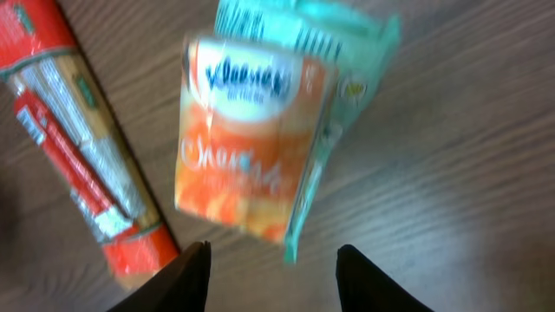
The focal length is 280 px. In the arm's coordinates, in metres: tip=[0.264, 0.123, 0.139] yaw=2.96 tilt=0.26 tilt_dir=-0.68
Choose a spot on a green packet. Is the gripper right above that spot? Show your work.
Green packet: pixel (318, 29)
Spot straight below the gripper: (287, 222)
Error right in the image ≈ 0.007 m
Error up in the image ≈ 0.076 m
Image right, in the arm's axes = (cos(yaw), sin(yaw)) = (cos(2.96), sin(2.96)) = (-0.984, 0.181)
Image up, in the arm's axes = (-sin(yaw), cos(yaw)) = (-0.181, -0.984)
Move = error right * image right + error up * image up = 0.007 * (-0.984, 0.181) + 0.076 * (-0.181, -0.984) = (-0.021, -0.074) m
Target = tip + move = (0.264, 0.123) + (-0.021, -0.074) = (0.243, 0.049) m
Distance to move = sqrt((-0.021)^2 + (-0.074)^2) = 0.077 m
Lined up (within 0.02 m)? 0.077 >= 0.02, so no
